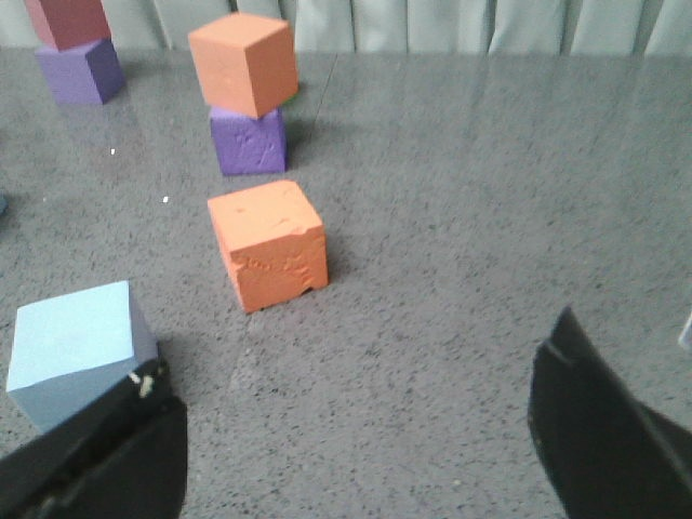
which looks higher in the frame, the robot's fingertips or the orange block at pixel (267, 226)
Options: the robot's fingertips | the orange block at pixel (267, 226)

the orange block at pixel (267, 226)

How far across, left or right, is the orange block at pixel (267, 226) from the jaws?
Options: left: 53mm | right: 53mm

left: 53mm

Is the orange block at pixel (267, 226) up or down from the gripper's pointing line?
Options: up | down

down

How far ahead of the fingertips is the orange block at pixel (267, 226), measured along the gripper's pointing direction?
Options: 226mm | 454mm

226mm

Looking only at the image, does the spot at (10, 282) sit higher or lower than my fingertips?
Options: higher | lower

higher

